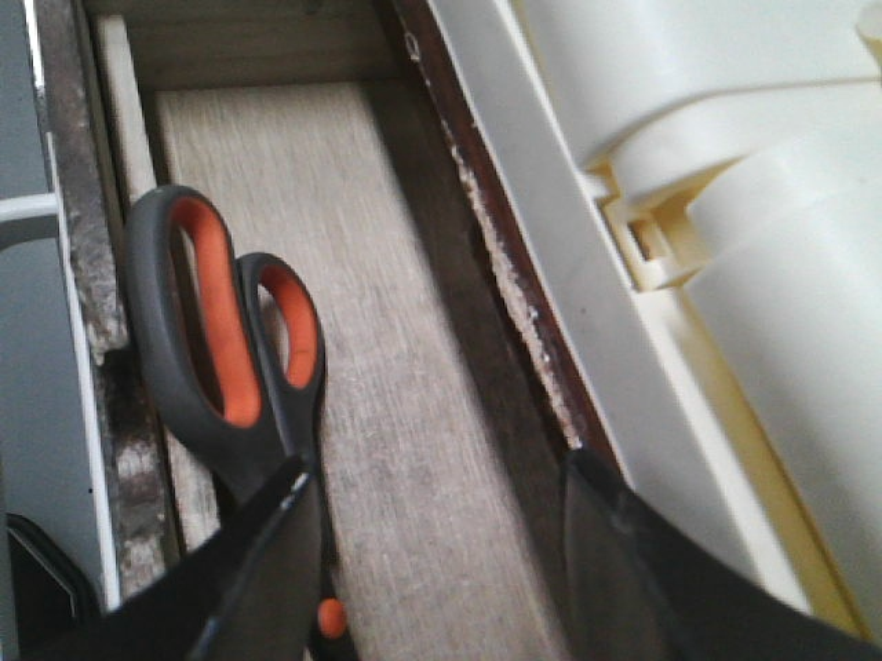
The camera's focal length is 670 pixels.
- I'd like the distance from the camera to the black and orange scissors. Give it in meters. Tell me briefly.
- Depth: 0.171 m.
